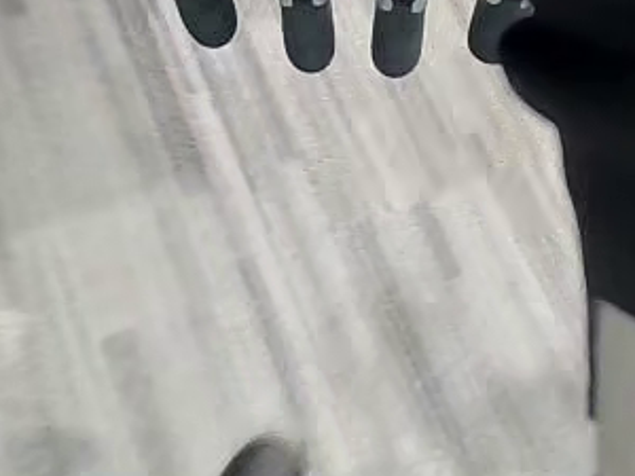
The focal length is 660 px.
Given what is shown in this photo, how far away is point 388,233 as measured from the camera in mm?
711

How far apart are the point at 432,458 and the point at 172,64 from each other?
0.476 meters

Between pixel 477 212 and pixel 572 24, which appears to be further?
pixel 477 212

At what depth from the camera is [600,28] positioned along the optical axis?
0.061 metres

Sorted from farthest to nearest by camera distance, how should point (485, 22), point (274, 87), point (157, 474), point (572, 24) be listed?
1. point (274, 87)
2. point (157, 474)
3. point (485, 22)
4. point (572, 24)

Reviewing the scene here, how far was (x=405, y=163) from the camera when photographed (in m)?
0.741

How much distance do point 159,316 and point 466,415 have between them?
31.3cm

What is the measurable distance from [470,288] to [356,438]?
199 millimetres

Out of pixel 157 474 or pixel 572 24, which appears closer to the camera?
pixel 572 24

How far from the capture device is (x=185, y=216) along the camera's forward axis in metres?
0.660

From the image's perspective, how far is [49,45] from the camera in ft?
2.223

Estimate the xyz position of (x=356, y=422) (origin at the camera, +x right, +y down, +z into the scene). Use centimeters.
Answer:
(3.8, 17.1, 64.4)

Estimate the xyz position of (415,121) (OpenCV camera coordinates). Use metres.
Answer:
(0.115, -0.136, 0.760)

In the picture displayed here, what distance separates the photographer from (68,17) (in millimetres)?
690

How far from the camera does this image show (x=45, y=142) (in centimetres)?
64.9

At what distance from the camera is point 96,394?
59.7cm

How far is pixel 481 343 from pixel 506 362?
0.109 feet

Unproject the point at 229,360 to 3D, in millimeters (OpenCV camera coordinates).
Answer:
(-79, 111, 631)

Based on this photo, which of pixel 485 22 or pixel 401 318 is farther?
pixel 401 318

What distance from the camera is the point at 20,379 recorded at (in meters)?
0.587

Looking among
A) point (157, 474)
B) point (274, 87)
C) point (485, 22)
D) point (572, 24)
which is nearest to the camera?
point (572, 24)

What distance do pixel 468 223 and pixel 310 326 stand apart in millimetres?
220

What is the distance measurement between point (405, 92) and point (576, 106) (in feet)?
2.374
